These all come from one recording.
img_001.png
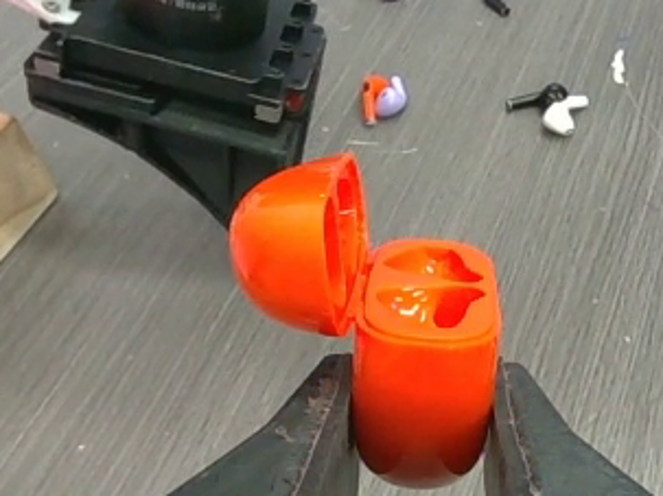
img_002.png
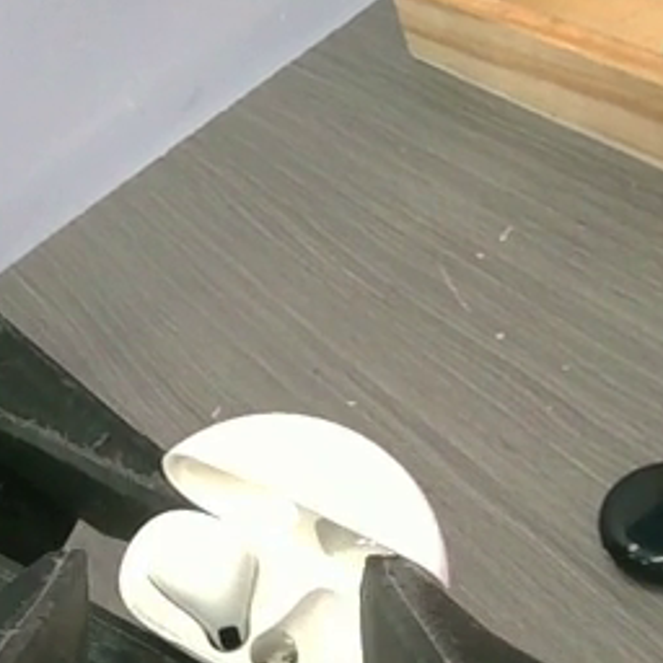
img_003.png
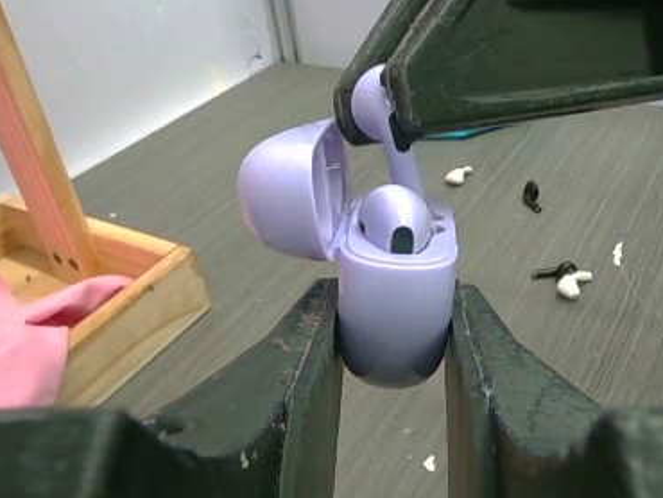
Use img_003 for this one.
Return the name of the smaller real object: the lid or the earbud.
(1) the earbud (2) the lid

1

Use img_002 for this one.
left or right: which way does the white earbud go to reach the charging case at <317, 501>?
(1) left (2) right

2

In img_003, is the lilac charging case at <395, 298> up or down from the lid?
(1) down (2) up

1

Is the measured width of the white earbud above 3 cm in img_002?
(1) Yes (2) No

2

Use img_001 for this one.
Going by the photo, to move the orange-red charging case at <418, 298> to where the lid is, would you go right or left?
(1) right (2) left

2

